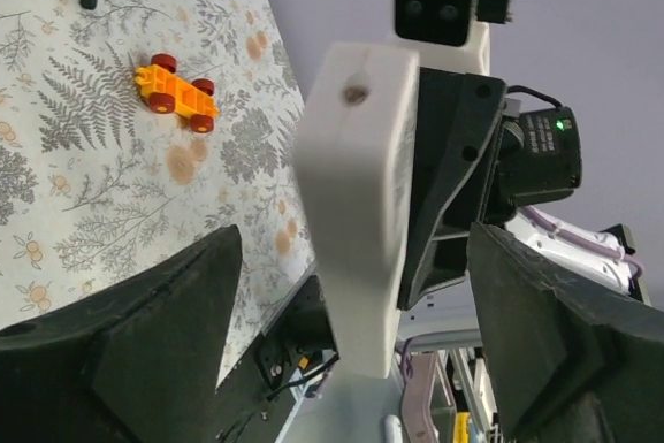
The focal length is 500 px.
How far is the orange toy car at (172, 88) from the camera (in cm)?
59.8
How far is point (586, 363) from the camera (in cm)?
7.6
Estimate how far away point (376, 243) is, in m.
0.119
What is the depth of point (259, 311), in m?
0.642
